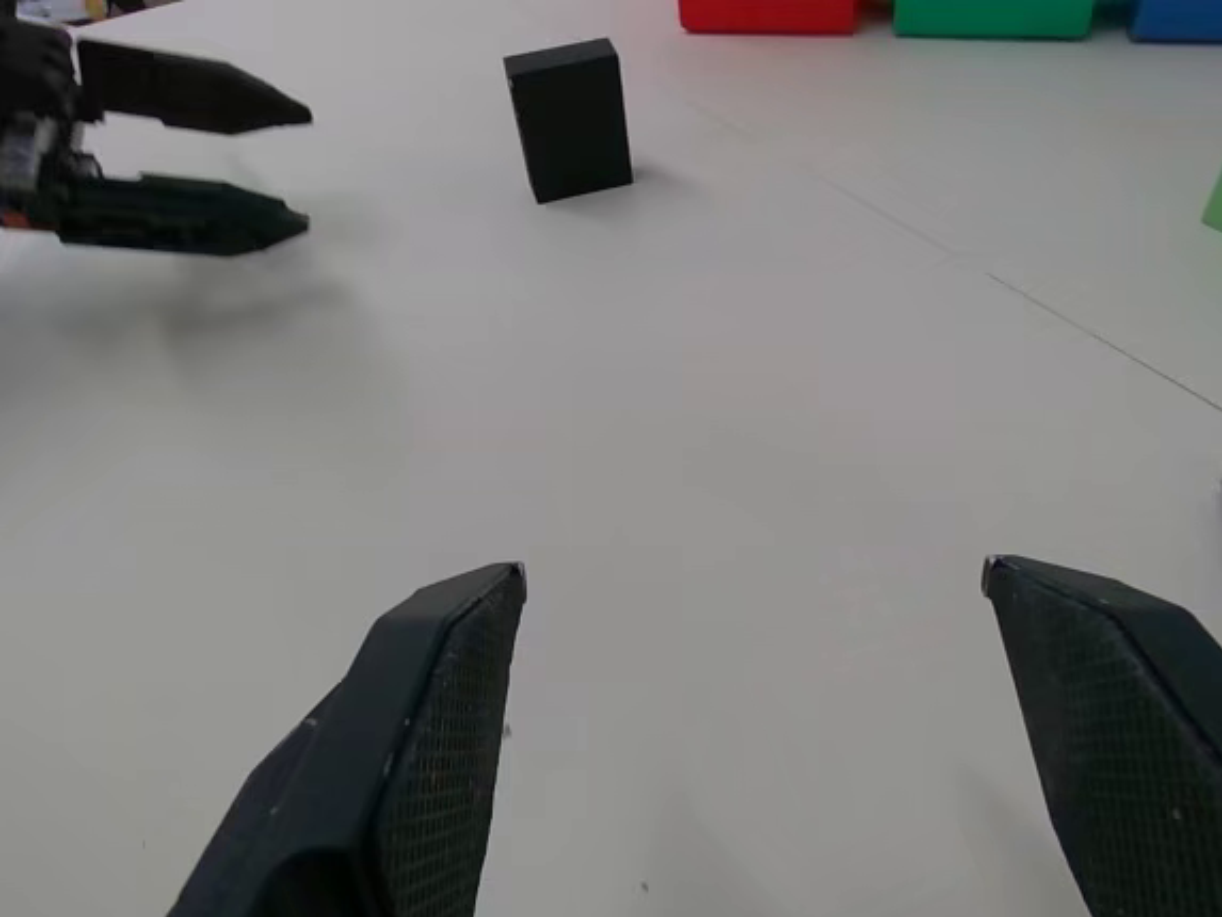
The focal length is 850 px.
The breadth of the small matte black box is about 4.3 centimeters.
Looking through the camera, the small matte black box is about 32.9 centimeters away.
